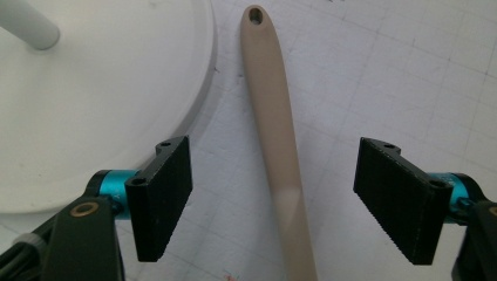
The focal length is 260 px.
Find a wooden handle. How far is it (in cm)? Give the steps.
Pixel: (261, 50)
Endpoints: (261, 146), (295, 140)
Span in pixels = √((295 - 261)² + (146 - 140)²) = 35 px
Physical span ≈ 1.8 cm
Depth = focal length · physical span / span in pixels = 260 · 1.8 / 35 = 13.4 cm
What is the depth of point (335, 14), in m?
0.169
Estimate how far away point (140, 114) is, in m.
0.147
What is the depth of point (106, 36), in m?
0.158
